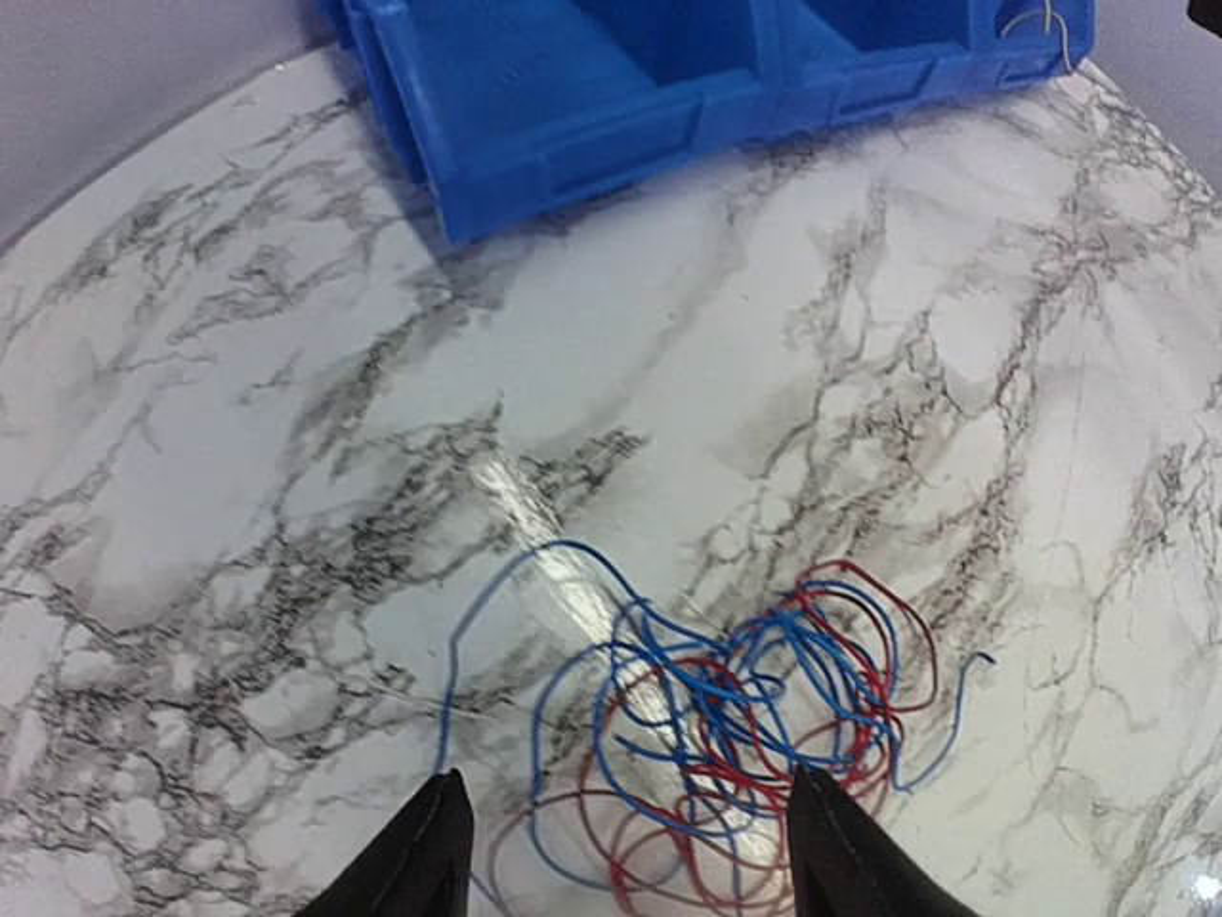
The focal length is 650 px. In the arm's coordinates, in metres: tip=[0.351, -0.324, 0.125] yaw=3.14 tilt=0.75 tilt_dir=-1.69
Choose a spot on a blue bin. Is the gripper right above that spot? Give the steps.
Blue bin: at (527, 106)
Going straight down, the gripper lands at: (595, 736)
Error right in the picture: about -0.034 m
Error up in the picture: about 0.284 m
Picture right, in the arm's axes = (cos(yaw), sin(yaw)) = (cos(3.14), sin(3.14)) = (-1.000, 0.002)
Picture up, in the arm's axes = (-sin(yaw), cos(yaw)) = (-0.002, -1.000)
Move = error right * picture right + error up * picture up = -0.034 * (-1.000, 0.002) + 0.284 * (-0.002, -1.000) = (0.033, -0.284) m
Goal = tip + move = (0.351, -0.324) + (0.033, -0.284) = (0.384, -0.608) m
Distance to move = sqrt(0.033^2 + (-0.284)^2) = 0.286 m
Lined up (within 0.02 m)? 0.286 >= 0.02, so no
